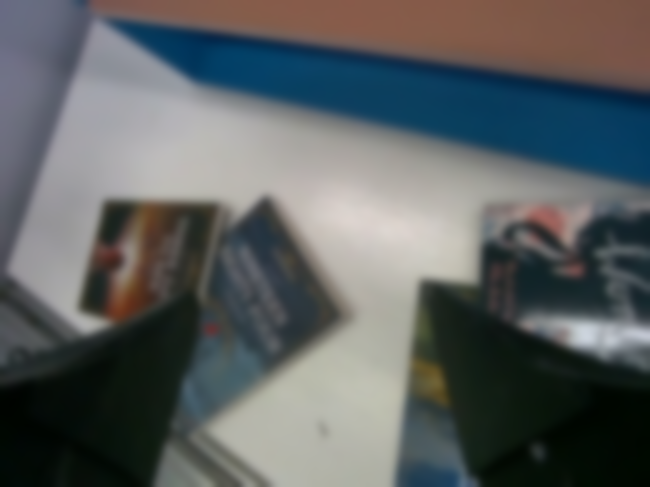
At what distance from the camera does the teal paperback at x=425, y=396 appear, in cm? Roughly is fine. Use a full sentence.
The camera is separated from the teal paperback at x=425, y=396 by 31 cm.
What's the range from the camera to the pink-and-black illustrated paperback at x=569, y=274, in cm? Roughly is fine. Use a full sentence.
Measured from the camera, the pink-and-black illustrated paperback at x=569, y=274 is 26 cm away.
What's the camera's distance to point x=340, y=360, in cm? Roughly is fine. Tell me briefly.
The depth of point x=340, y=360 is 35 cm.
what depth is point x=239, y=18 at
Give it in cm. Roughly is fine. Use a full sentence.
The estimated depth of point x=239, y=18 from the camera is 27 cm.
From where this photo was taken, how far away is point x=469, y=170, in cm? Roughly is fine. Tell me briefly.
The distance from the camera to point x=469, y=170 is 33 cm.
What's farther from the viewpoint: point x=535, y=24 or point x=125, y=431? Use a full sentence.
Out of point x=535, y=24 and point x=125, y=431, the one further from the camera is point x=535, y=24.
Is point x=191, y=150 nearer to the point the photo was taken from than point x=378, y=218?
No
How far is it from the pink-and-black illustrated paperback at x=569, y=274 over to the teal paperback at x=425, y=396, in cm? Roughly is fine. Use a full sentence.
As the crow flies, the pink-and-black illustrated paperback at x=569, y=274 to the teal paperback at x=425, y=396 is 14 cm.
